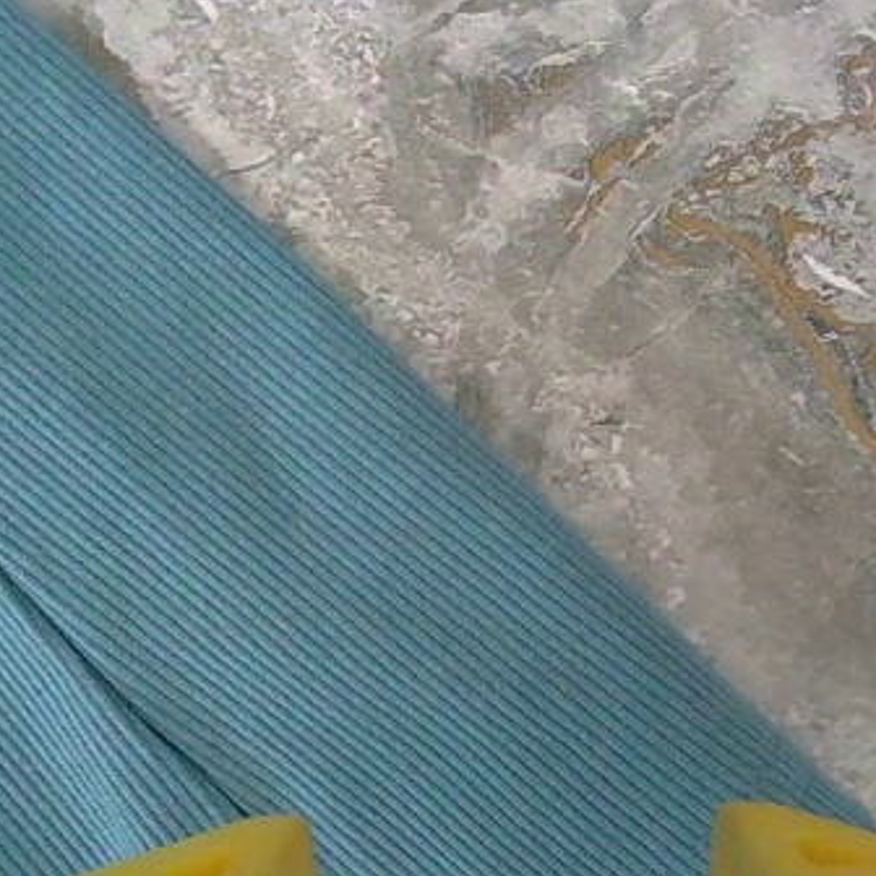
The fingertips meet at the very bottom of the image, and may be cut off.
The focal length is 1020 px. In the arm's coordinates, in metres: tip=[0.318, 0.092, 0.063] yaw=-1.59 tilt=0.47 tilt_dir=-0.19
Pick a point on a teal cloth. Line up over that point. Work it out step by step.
Teal cloth: at (79, 551)
Going straight down, the gripper lands at: (486, 742)
Gap right in the picture ~ -0.055 m
Gap up in the picture ~ 0.027 m
Picture right, in the arm's axes = (cos(yaw), sin(yaw)) = (cos(-1.59), sin(-1.59)) = (-0.019, -1.000)
Picture up, in the arm's axes = (-sin(yaw), cos(yaw)) = (1.000, -0.019)
Move = gap right * picture right + gap up * picture up = -0.055 * (-0.019, -1.000) + 0.027 * (1.000, -0.019) = (0.028, 0.054) m
Target = tip + move = (0.318, 0.092) + (0.028, 0.054) = (0.346, 0.146) m
Distance to move = sqrt(0.028**2 + 0.054**2) = 0.061 m
Lined up to begin with (within 0.02 m)? 0.061 >= 0.02, so no
